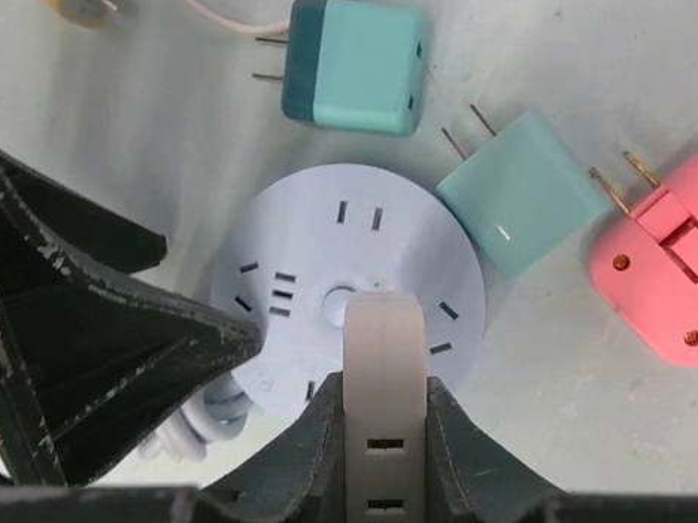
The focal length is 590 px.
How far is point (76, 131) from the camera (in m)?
0.250
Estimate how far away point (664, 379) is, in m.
0.218
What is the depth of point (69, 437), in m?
0.163
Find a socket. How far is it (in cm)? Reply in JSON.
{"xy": [342, 276], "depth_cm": 20.6}
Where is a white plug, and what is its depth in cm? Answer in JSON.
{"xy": [387, 455], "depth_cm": 11.5}
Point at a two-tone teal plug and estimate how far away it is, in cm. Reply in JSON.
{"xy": [354, 64], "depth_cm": 19.6}
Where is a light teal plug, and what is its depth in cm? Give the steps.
Pixel: (521, 189)
Edge pixels: (471, 237), (571, 156)
Size in pixels = √((571 − 471)² + (237 − 156)²) = 129 px
True size ≈ 4.1 cm
Depth = focal length × true size ÷ size in pixels = 590 × 4.1 ÷ 129 = 18.8 cm
